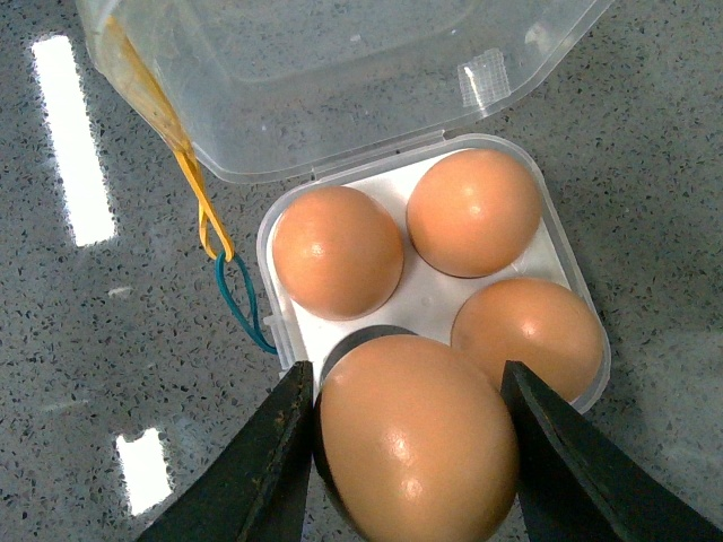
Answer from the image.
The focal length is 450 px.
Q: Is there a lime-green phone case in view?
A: no
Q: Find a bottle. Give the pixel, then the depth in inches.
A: I don't see the bottle anywhere in the frame.
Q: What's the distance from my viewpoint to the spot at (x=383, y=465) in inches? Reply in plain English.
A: It's 3.0 inches away.
